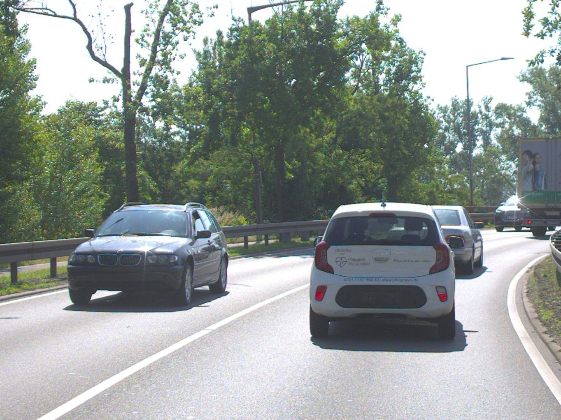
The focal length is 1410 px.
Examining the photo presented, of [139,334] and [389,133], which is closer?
[139,334]

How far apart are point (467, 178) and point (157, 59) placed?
1713 inches

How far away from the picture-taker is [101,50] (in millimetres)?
32486

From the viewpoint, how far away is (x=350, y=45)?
148 ft

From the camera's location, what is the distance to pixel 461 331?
14649 mm

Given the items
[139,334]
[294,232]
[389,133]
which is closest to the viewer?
[139,334]

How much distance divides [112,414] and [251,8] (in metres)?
35.7

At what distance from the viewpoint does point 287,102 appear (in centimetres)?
4385

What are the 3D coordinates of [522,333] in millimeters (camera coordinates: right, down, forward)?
(2756, 1397, 15986)

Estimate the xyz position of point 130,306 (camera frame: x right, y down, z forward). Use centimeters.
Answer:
(-209, 135, 1980)

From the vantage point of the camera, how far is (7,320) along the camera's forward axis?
17415 millimetres

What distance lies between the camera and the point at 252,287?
23.7 meters

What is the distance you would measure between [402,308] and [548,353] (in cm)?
157

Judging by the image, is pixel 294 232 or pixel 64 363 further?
pixel 294 232

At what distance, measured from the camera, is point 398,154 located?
60855mm

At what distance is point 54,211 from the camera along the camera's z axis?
37938 mm

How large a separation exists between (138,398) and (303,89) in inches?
1353

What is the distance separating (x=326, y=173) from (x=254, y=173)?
12.4 feet

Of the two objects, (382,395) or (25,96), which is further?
(25,96)

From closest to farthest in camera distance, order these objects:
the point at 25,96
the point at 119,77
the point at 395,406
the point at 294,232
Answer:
the point at 395,406 → the point at 119,77 → the point at 25,96 → the point at 294,232

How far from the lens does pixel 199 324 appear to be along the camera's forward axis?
16971 mm

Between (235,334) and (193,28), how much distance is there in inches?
729

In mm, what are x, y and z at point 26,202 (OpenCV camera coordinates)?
(-6641, -189, 37114)
